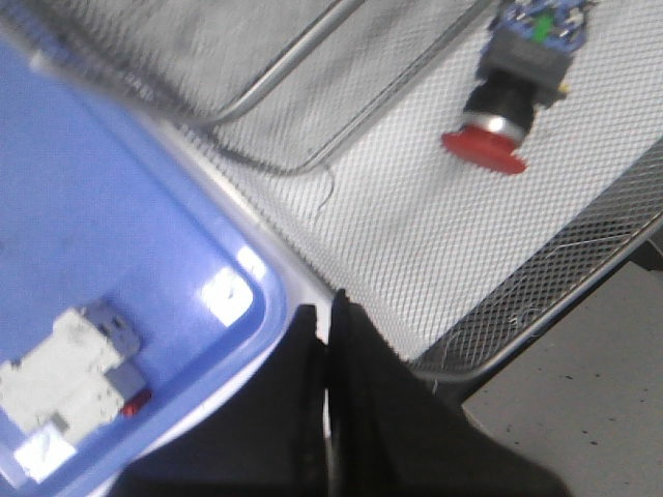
Is the camera more than 480 millimeters away from pixel (391, 170)? Return a boolean.

False

What distance separates pixel (1, 353) from the camera (mm)? Just the number.

331

Give the depth of pixel (328, 242) relative to the camera. I need it in mm. Just the number.

325

Depth reading at pixel (476, 201) (mm)? Just the number.

320

Which of the two, pixel (285, 399) or pixel (56, 216), is further from the camera?

pixel (56, 216)

How far back from the lens is pixel (433, 174) (mm)? Just the number.

320

